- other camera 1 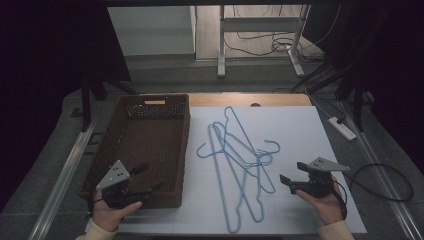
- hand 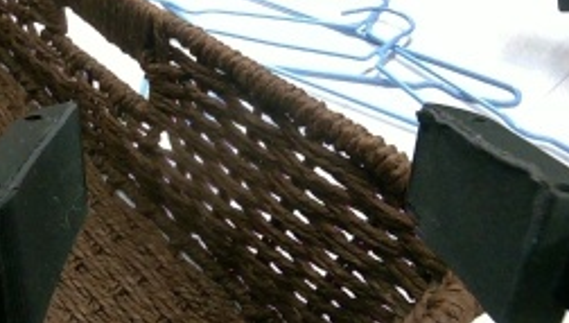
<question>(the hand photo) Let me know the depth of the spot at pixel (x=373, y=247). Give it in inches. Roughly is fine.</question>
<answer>6</answer>
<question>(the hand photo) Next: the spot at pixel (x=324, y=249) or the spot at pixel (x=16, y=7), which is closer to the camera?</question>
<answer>spot at pixel (x=324, y=249)</answer>
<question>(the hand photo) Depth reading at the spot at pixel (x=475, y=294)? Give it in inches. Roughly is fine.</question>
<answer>4</answer>
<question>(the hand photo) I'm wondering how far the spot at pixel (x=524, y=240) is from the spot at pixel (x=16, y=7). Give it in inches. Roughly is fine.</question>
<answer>11</answer>
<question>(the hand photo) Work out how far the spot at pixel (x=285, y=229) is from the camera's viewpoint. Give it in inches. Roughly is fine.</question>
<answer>7</answer>
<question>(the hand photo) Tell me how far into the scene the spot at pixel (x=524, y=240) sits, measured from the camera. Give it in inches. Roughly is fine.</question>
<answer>3</answer>
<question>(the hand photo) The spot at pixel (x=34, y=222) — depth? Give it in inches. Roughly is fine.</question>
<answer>3</answer>
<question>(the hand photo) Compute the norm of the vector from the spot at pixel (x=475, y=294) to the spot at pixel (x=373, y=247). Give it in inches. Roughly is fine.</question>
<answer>3</answer>
